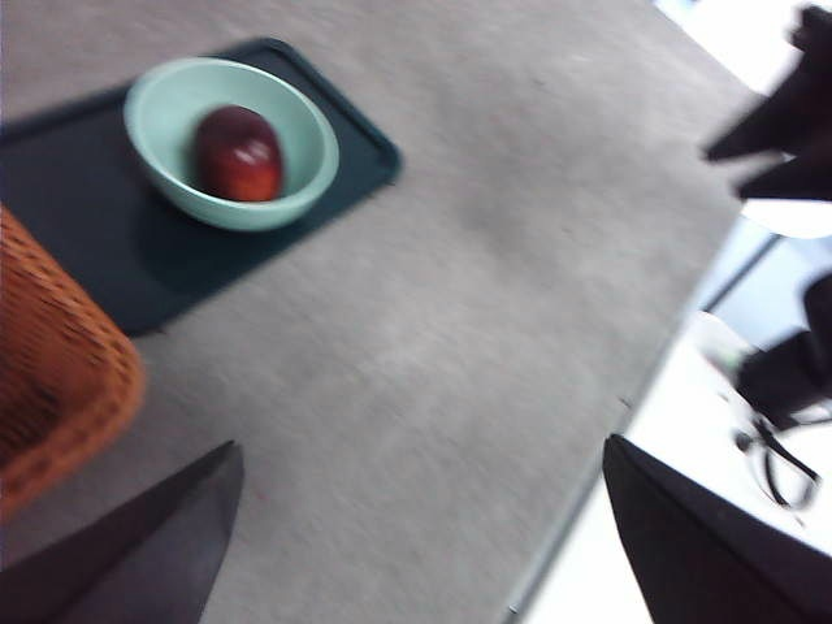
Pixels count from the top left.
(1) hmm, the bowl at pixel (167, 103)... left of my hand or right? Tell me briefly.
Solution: I'd say left.
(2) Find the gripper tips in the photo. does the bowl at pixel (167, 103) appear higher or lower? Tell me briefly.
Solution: The bowl at pixel (167, 103) is higher in the photo.
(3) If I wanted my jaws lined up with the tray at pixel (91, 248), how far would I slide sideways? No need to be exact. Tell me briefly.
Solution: Close to 20 centimetres left.
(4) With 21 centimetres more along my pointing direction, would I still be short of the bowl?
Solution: yes
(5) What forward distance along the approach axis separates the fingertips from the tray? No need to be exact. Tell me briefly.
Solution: Around 24 centimetres forward.
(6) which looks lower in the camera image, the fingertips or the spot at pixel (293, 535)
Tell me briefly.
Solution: The spot at pixel (293, 535) is lower in the camera image.
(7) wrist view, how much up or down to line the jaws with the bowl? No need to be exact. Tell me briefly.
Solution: A correction of 6 centimetres up.
